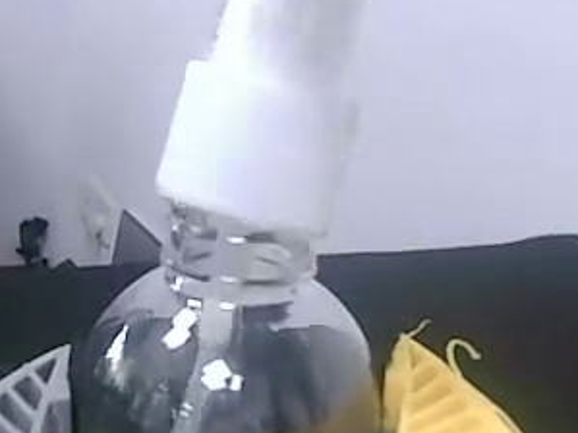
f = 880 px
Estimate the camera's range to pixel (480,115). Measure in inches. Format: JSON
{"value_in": 34.2}
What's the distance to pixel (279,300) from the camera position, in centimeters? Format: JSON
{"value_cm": 12.0}
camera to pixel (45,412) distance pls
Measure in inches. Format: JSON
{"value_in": 4.6}
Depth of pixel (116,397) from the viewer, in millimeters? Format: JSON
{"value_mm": 120}
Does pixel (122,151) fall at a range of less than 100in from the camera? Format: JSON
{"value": true}
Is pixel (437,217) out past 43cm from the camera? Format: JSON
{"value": true}
